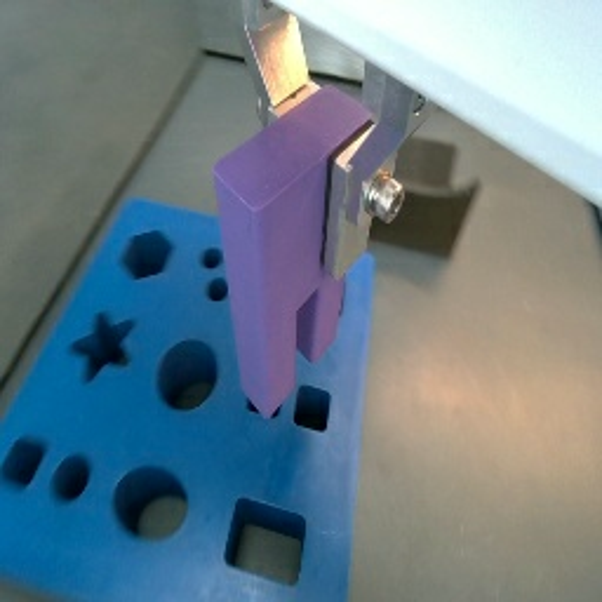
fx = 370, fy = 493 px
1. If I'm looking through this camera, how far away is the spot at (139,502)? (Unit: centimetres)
25.3 centimetres
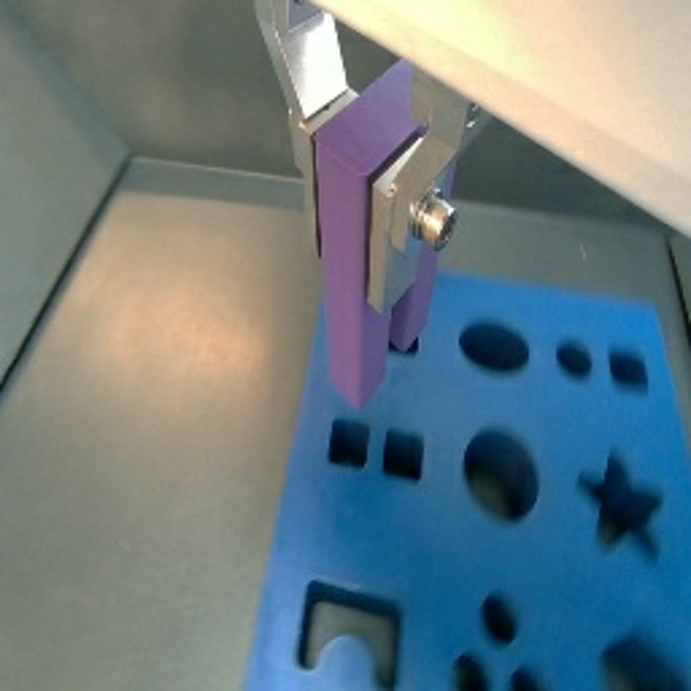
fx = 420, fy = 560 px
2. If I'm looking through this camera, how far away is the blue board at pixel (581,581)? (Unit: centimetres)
21.9 centimetres
